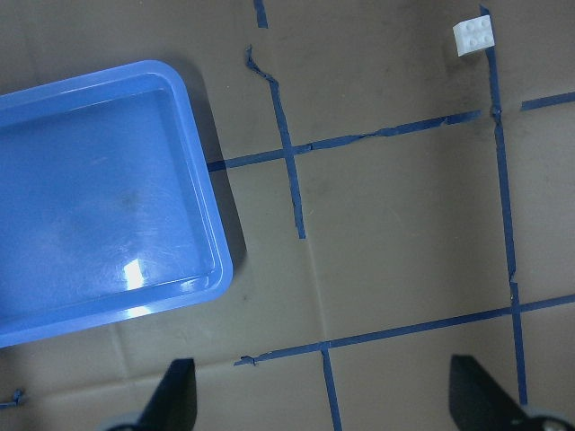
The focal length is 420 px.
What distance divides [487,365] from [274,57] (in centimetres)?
45.3

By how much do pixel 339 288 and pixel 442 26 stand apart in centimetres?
31.6

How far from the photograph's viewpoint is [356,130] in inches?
18.33

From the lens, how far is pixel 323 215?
1.583 feet

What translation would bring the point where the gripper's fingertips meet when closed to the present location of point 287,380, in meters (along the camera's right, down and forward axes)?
(-0.017, 0.150, 0.359)

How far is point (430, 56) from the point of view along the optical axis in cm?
45.3

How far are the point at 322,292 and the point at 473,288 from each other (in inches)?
7.19

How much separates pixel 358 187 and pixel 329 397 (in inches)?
10.57

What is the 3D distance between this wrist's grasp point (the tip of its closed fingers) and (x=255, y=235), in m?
0.332

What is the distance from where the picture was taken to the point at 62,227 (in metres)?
0.479

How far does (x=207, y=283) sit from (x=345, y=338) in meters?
0.181

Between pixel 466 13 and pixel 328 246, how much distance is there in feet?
0.972

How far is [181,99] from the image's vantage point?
431 mm

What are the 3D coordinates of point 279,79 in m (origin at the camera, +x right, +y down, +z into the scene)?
(-0.014, -0.146, 0.455)

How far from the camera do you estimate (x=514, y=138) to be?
0.471m

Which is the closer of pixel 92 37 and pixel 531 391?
pixel 92 37

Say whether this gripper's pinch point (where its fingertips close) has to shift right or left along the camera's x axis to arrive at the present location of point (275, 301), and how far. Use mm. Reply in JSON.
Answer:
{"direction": "left", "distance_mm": 32}

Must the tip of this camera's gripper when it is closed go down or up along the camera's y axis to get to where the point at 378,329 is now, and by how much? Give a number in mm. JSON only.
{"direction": "down", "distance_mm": 84}

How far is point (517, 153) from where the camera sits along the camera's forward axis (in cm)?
47.4

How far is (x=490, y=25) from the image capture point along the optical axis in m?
0.430

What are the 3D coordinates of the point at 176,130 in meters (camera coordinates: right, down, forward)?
(-0.130, -0.091, 0.463)

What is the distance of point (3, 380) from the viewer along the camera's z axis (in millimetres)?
513

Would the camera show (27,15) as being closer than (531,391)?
Yes

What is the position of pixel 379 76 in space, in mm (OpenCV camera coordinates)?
(95, -149, 456)

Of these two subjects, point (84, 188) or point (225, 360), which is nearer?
point (84, 188)
